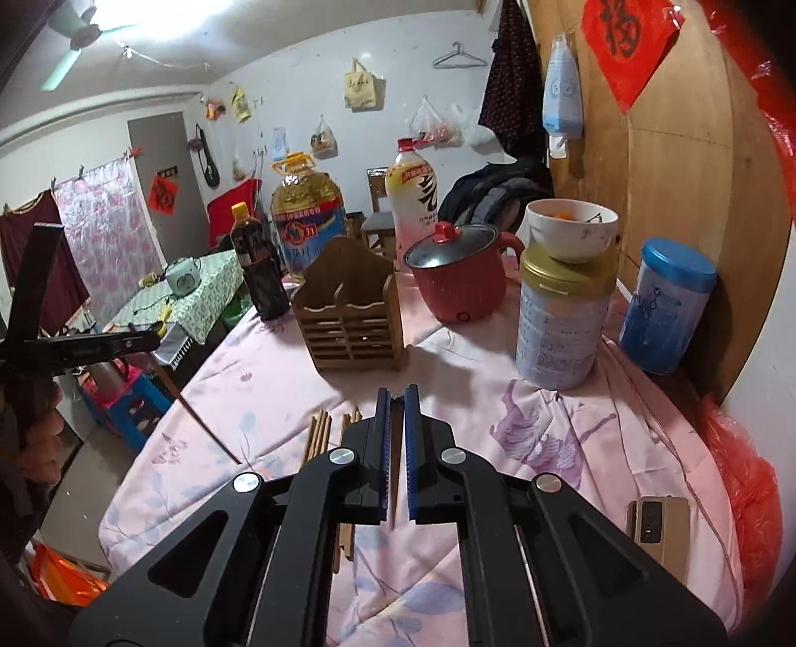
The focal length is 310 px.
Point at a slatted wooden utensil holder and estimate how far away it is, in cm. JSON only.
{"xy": [347, 308], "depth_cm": 41.6}
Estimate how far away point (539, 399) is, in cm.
37.4
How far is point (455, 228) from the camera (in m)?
0.51
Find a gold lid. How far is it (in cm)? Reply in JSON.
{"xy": [592, 279], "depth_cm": 29.0}
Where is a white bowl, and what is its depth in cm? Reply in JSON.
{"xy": [570, 241], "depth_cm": 28.7}
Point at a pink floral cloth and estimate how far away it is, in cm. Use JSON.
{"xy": [258, 391], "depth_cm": 46.5}
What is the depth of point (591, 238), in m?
0.27
